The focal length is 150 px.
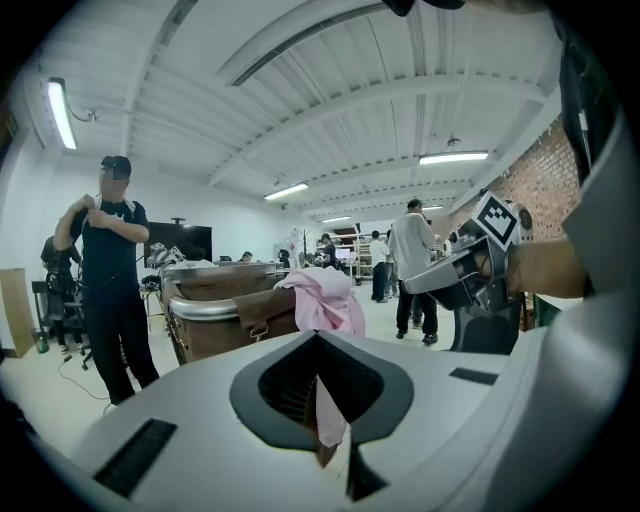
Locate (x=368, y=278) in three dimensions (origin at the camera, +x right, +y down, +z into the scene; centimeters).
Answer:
(187.5, 92.3, 513.2)

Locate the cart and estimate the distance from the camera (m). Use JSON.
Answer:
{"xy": [225, 315], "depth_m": 0.164}

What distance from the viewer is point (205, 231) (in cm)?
243.9

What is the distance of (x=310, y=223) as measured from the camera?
5.797 meters

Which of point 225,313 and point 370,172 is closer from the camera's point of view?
point 225,313

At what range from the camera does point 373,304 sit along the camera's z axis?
9.579 feet

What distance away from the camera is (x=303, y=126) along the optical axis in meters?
1.543

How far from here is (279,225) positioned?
15.381 feet

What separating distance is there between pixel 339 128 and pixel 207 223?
3.032 metres

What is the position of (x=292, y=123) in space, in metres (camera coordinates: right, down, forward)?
(-0.293, -1.642, 1.557)

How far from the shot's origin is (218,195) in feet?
9.701

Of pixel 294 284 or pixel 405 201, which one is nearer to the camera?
pixel 294 284

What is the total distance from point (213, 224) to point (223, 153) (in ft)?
4.923

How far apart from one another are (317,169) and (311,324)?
3293mm

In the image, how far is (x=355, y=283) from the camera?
4.868 metres

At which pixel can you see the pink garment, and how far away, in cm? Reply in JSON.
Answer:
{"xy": [322, 300], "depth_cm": 24.9}

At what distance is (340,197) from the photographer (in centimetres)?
453.0

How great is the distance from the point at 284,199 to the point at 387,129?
11.309 ft

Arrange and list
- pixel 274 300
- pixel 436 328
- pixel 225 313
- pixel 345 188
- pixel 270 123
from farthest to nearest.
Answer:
pixel 345 188 > pixel 270 123 > pixel 436 328 > pixel 274 300 > pixel 225 313
